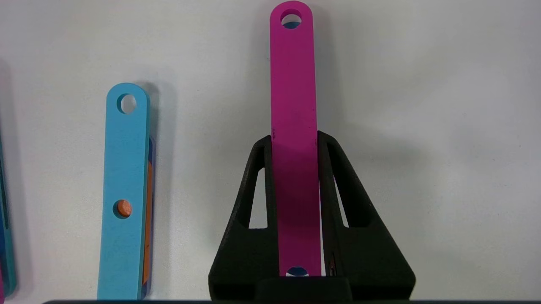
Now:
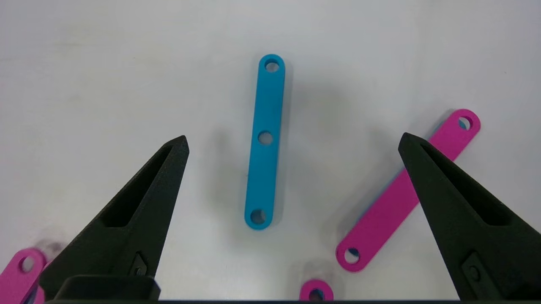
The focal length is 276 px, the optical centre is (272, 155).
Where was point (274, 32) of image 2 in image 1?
out of view
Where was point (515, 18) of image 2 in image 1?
out of view
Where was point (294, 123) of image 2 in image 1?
out of view
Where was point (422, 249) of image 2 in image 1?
out of view
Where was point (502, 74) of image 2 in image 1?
out of view
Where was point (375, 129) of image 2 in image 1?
out of view
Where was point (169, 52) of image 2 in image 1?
out of view
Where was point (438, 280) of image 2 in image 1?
out of view
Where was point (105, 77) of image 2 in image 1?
out of view
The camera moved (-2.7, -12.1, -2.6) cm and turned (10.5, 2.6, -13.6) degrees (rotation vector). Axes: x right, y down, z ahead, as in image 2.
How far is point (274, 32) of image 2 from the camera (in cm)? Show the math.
Same point in image 1: out of view, so can't triangulate
Depth by eye ≈ 20.1 cm
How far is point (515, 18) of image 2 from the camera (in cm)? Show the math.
Same point in image 1: out of view, so can't triangulate
Depth by eye ≈ 20.3 cm
